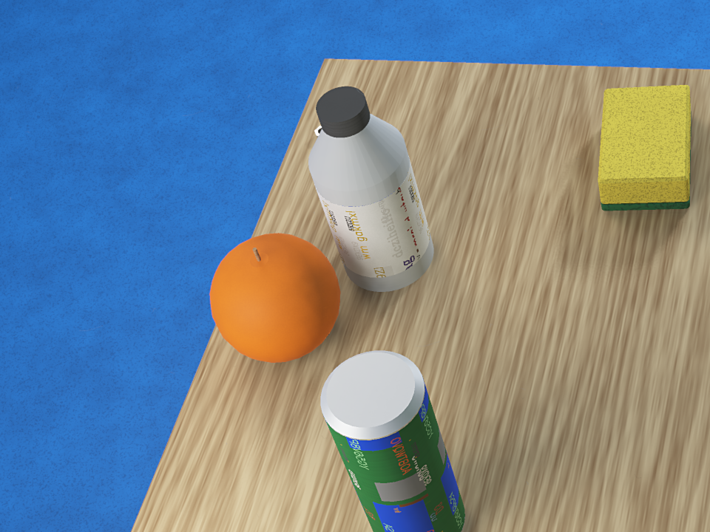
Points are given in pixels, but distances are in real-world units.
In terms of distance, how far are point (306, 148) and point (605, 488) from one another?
0.355m

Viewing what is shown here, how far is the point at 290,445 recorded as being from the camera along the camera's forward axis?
0.849 m

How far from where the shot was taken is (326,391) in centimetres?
70.1

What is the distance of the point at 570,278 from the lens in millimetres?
883

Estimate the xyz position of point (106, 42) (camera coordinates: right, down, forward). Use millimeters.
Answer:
(-390, -351, 2200)

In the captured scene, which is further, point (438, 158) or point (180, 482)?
point (438, 158)

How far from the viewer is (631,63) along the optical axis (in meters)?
1.913

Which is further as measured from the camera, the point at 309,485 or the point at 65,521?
the point at 65,521

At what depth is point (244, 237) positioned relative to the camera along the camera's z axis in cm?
186.6

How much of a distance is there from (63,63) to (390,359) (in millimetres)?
1600

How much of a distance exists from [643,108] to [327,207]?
0.224 meters

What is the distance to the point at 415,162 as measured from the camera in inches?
38.48

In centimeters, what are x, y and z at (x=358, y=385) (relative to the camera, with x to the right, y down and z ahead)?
(0.2, 5.9, 69.9)

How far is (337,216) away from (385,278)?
0.061m

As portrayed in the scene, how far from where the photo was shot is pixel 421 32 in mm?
2050

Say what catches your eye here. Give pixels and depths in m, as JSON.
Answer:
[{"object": "sponge", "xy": [646, 148], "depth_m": 0.898}]

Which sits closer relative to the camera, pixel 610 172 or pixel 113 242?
pixel 610 172

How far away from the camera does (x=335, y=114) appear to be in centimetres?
81.8
